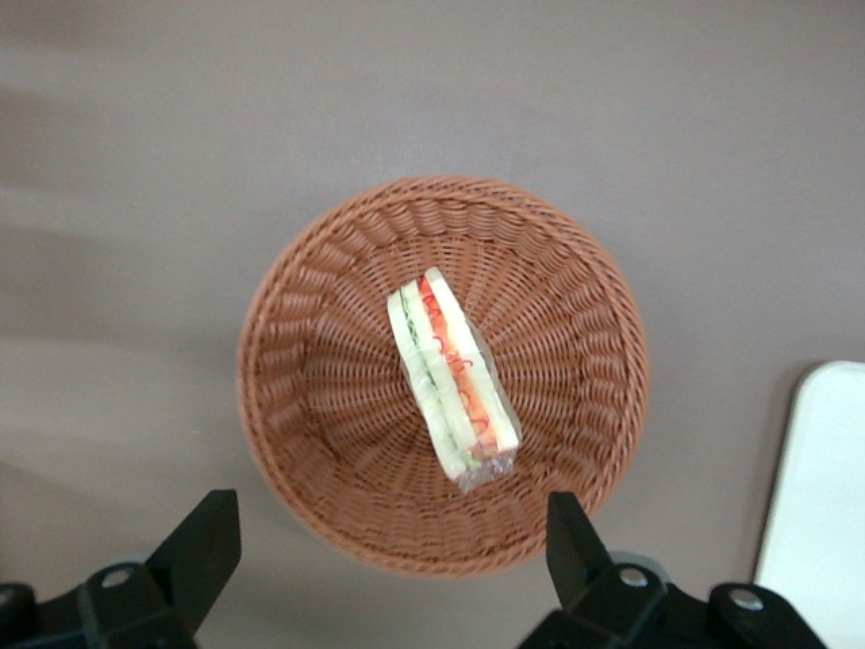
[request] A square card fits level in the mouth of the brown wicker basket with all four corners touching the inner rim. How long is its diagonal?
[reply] ~27.3 centimeters
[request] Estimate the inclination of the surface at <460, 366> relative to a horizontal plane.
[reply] ~42 deg
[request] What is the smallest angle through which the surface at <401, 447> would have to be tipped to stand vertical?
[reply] ~88 deg
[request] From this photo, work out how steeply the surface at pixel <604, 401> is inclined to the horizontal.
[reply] ~66 deg
